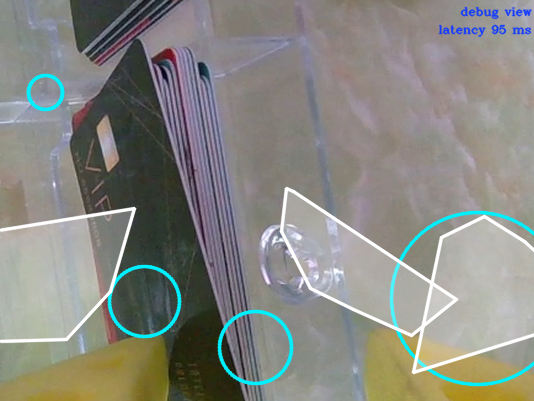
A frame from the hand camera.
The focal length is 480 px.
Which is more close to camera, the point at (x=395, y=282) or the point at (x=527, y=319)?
The point at (x=395, y=282)
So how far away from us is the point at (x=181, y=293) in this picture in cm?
About 9.0 centimetres
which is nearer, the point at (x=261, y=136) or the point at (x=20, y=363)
The point at (x=20, y=363)
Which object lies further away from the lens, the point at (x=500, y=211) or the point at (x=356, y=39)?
The point at (x=500, y=211)
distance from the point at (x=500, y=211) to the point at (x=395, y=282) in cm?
About 8.3 centimetres
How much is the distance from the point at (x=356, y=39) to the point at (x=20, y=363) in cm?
About 19.2 centimetres
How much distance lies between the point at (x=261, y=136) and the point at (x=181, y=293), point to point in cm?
About 12.1 centimetres
